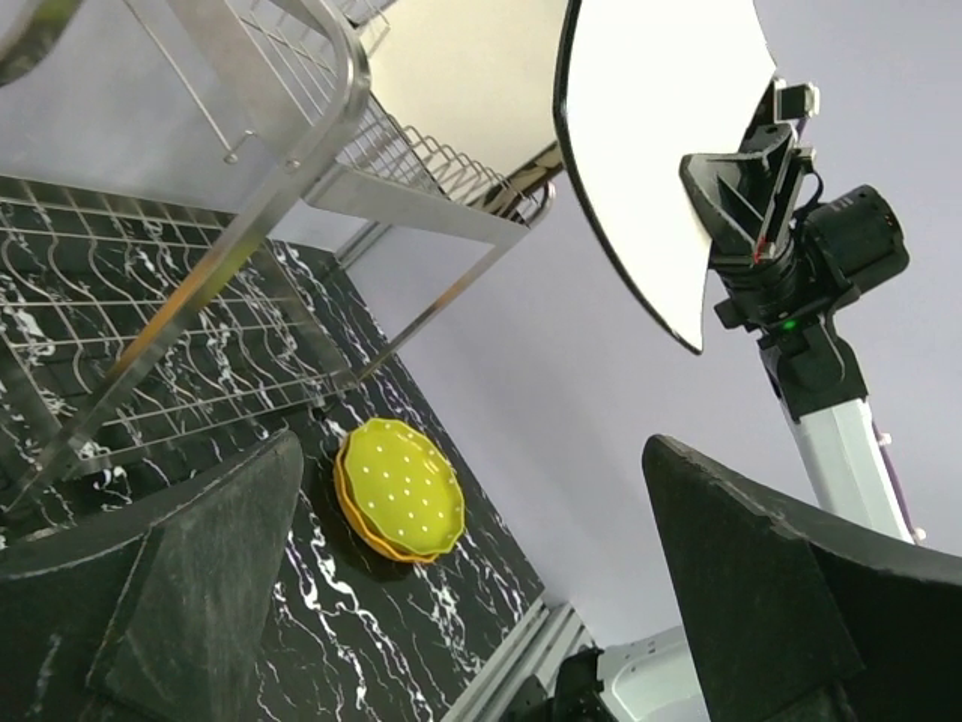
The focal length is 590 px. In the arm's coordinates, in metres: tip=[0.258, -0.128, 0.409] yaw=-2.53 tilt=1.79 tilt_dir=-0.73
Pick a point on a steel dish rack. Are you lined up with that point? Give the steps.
Steel dish rack: at (308, 124)
Where the gripper would land if lowered vertically: below the picture
Gap right in the picture ≈ -0.093 m
Gap up in the picture ≈ 0.208 m
Picture right, in the arm's axes = (cos(yaw), sin(yaw)) = (cos(-2.53), sin(-2.53)) = (-0.819, -0.574)
Picture up, in the arm's axes = (-sin(yaw), cos(yaw)) = (0.574, -0.819)
Move = gap right × picture right + gap up × picture up = -0.093 × (-0.819, -0.574) + 0.208 × (0.574, -0.819) = (0.196, -0.117) m
New position = tip + move = (0.258, -0.128) + (0.196, -0.117) = (0.454, -0.245) m
Length of the move = √(0.196² + (-0.117)²) = 0.228 m
Lined up (within 0.02 m)? 0.228 ≥ 0.02, so no
